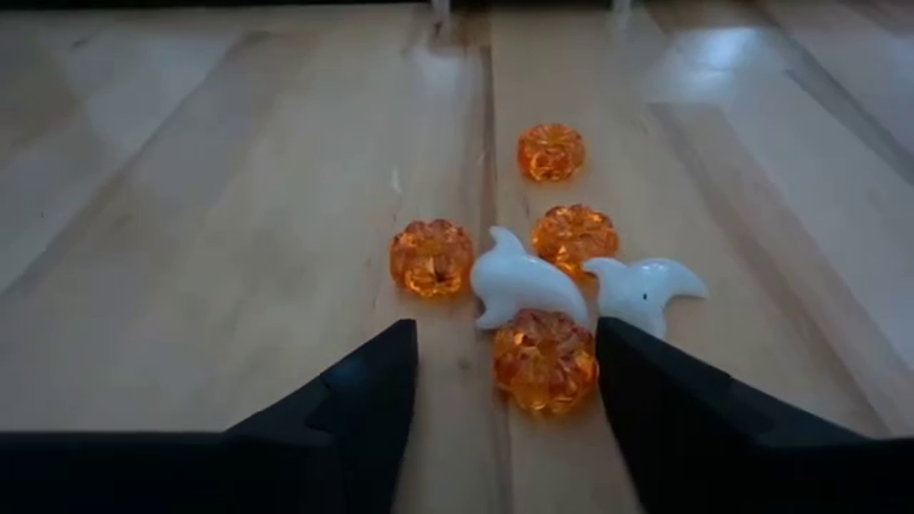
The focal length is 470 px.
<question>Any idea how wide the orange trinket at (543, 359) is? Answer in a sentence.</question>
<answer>That'd be about 2.2 centimetres.</answer>
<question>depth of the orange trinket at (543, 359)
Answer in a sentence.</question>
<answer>It's 10.0 centimetres away.</answer>
